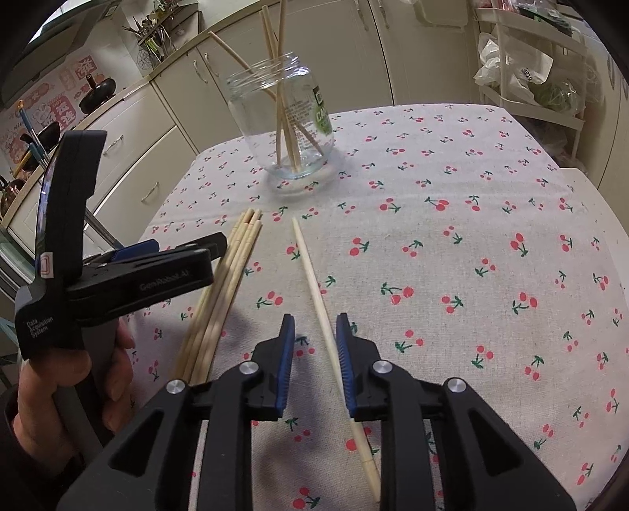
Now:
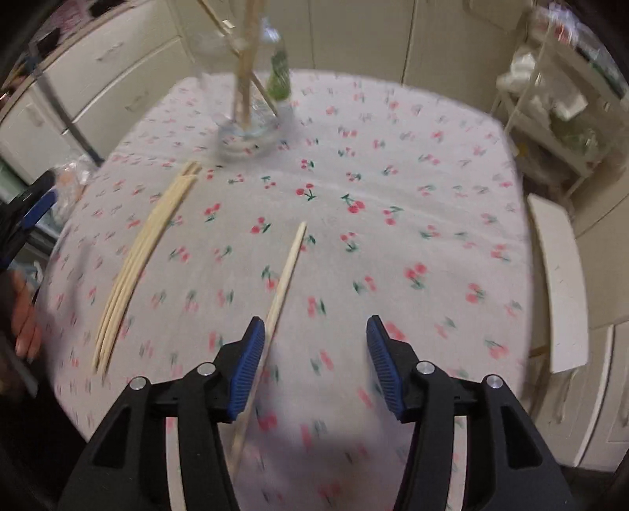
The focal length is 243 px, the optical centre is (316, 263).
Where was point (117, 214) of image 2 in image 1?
hidden
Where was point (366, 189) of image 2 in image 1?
[438, 190]
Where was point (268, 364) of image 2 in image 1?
hidden
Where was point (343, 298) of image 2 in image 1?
[472, 286]
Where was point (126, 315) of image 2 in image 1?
hidden
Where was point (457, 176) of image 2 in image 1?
[501, 158]
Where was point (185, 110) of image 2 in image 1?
[219, 173]
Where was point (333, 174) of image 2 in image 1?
[405, 185]
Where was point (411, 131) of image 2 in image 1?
[445, 135]
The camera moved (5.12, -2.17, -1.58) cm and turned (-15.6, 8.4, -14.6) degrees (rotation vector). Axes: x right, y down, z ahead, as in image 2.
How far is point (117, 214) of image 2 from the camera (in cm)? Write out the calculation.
Same point in image 1: hidden, so can't triangulate
Depth by eye ≈ 18.3 cm
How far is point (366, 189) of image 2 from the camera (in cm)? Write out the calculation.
Same point in image 1: (438, 190)
Lens distortion: too large to triangulate
Depth by eye ≈ 17.3 cm
